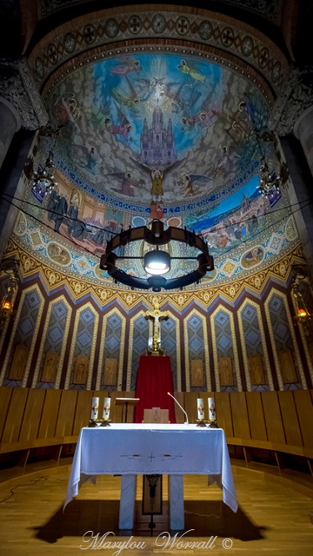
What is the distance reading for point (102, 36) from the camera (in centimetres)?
802

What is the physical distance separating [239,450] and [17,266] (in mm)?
8793

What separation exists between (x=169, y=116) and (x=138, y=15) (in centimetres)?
430

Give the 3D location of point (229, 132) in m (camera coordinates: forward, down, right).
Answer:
(11.11, -6.17, 3.11)

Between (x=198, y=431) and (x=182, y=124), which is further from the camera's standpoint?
(x=182, y=124)

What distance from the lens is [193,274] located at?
4438mm

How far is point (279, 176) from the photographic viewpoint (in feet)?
26.8

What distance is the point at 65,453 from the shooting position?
8.13m

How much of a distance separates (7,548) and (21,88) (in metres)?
8.11

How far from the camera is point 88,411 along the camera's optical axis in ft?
28.3

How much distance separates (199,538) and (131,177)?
12.6 metres

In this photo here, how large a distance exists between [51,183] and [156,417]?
269 inches

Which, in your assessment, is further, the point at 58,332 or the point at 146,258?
the point at 58,332

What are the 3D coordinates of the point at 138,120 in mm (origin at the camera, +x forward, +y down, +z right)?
(12000, -7195, -802)

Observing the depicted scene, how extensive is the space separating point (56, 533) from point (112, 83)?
13.4 meters

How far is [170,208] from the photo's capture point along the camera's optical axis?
42.4ft

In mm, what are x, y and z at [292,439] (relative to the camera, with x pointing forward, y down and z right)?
(6844, 4212, 3548)

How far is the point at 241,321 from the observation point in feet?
31.0

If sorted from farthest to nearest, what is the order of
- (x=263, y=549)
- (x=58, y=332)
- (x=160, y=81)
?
(x=160, y=81), (x=58, y=332), (x=263, y=549)

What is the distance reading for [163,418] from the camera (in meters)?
4.70

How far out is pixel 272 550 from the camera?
9.68ft

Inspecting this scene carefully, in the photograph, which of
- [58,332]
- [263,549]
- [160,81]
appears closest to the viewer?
[263,549]

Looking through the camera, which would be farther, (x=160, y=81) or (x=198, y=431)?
(x=160, y=81)
